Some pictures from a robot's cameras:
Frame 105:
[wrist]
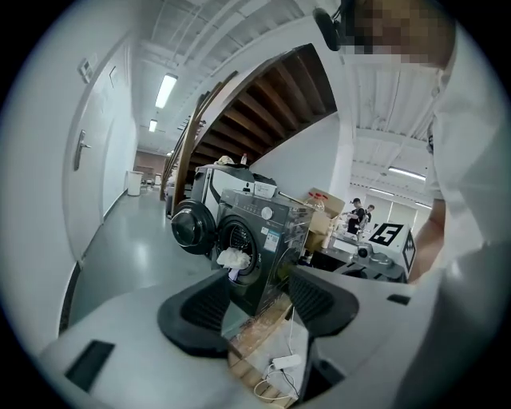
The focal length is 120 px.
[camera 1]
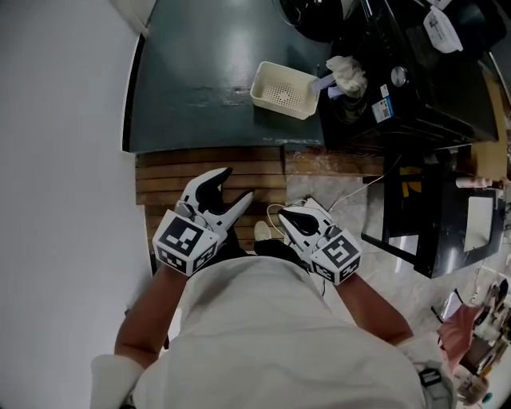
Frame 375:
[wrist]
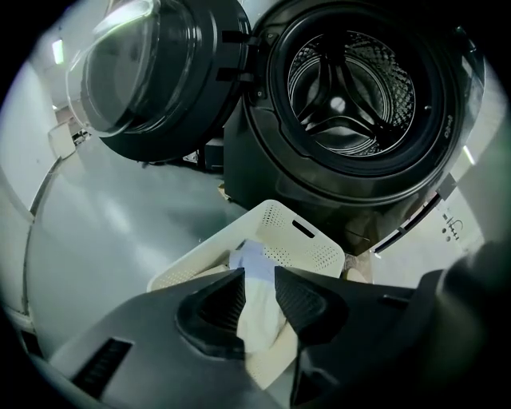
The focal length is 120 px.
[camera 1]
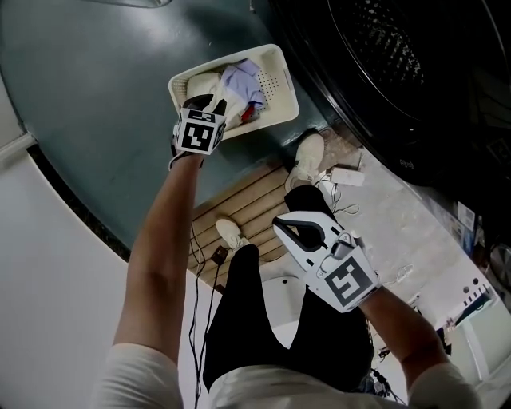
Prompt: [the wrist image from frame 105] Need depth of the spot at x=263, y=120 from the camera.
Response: Roughly 64.2 inches from the viewpoint.

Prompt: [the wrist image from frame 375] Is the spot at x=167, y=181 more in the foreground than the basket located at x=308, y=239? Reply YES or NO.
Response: NO.

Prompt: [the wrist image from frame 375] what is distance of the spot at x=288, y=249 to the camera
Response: Estimated at 14.0 inches.

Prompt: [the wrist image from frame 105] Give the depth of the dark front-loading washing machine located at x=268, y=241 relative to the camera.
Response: I'd estimate 24.6 inches.

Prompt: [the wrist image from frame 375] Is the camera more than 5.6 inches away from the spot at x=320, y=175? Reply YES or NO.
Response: YES.

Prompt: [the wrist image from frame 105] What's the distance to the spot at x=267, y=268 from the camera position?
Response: Somewhere near 24.7 inches.

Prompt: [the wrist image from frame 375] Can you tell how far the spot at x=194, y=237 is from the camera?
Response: It's 15.5 inches away.

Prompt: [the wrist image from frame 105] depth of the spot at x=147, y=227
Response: The depth is 60.0 inches.

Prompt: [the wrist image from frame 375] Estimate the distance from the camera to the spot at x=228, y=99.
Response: Approximately 7.6 inches.

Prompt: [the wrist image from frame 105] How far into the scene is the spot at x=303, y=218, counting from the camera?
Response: It's 29.9 inches away.

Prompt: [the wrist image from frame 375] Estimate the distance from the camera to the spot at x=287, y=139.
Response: The spot at x=287, y=139 sits about 10.1 inches away.

